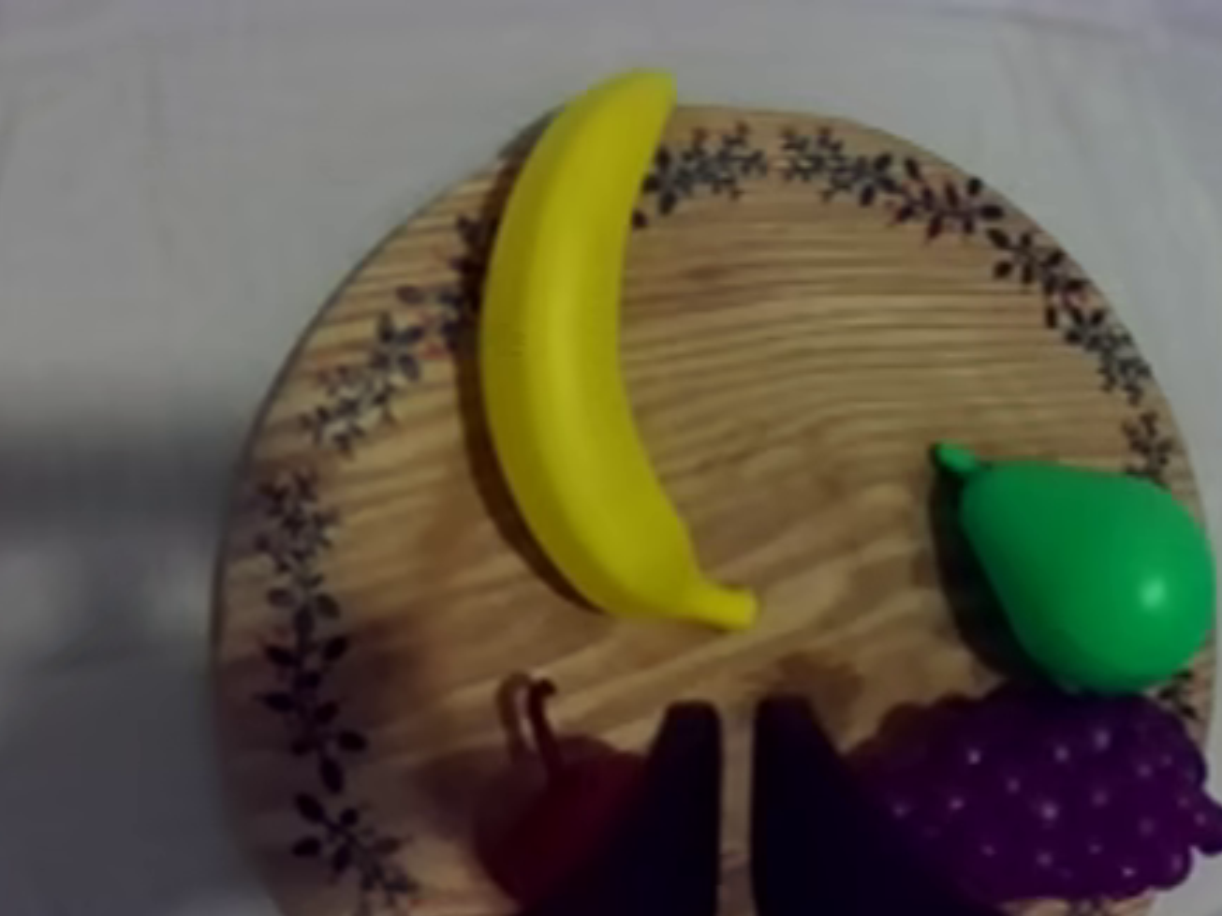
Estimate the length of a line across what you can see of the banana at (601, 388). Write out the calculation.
True size ≈ 13.6 cm
Edge pixels: (557, 112), (638, 614)
Apparent size = sqrt((638 - 557)^2 + (614 - 112)^2) = 508 px
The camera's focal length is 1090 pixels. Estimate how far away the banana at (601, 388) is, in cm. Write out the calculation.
Depth = focal length * true size / apparent size = 1090 * 13.6 / 508 = 29.2 cm
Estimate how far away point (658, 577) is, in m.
0.282
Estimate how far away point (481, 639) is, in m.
0.288
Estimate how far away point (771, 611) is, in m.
0.322
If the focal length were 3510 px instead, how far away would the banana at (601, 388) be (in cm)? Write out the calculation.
Depth = focal length * true size / apparent size = 3510 * 13.6 / 508 = 94.0 cm
